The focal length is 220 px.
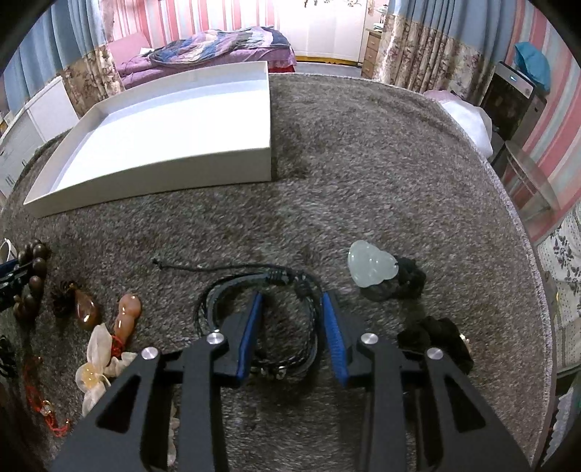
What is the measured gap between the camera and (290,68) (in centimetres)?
156.9

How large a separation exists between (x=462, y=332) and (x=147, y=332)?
0.684ft

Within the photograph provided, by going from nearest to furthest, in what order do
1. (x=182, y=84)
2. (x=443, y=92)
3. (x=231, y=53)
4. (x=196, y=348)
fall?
(x=196, y=348)
(x=182, y=84)
(x=443, y=92)
(x=231, y=53)

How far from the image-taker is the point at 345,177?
0.581 feet

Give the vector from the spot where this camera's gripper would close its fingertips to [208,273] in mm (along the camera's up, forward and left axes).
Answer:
(15, 2, 52)

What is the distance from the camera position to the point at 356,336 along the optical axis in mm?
79

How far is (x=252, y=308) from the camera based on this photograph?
9.8cm

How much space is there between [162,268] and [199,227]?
0.039m

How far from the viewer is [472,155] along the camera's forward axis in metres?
0.224

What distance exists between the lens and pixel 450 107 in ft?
2.786

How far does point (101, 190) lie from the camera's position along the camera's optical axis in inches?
5.63

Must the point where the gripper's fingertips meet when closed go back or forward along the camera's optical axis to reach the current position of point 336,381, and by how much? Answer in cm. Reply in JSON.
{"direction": "back", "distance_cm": 2.8}

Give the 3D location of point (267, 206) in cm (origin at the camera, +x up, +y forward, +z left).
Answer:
(2.2, 15.8, 1.7)

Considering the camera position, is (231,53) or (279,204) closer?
(279,204)

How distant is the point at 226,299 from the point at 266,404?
0.212 ft

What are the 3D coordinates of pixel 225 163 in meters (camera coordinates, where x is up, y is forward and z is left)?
(0.053, 0.148, 0.047)

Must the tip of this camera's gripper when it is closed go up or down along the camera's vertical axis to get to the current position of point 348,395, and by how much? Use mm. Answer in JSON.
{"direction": "down", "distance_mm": 48}

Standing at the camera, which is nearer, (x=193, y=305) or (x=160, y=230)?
(x=193, y=305)

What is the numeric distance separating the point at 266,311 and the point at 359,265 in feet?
0.201

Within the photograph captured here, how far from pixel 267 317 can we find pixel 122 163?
223mm

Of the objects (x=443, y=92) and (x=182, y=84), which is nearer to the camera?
(x=182, y=84)

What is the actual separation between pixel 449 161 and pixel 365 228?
16.9 centimetres

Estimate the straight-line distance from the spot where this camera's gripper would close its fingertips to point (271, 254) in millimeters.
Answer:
31

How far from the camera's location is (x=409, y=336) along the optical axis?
10.6 cm

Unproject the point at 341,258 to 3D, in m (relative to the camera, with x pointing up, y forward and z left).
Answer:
(-0.013, 0.139, -0.032)

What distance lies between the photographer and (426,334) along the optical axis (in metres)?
0.101

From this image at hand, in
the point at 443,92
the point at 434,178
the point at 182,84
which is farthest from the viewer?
the point at 443,92
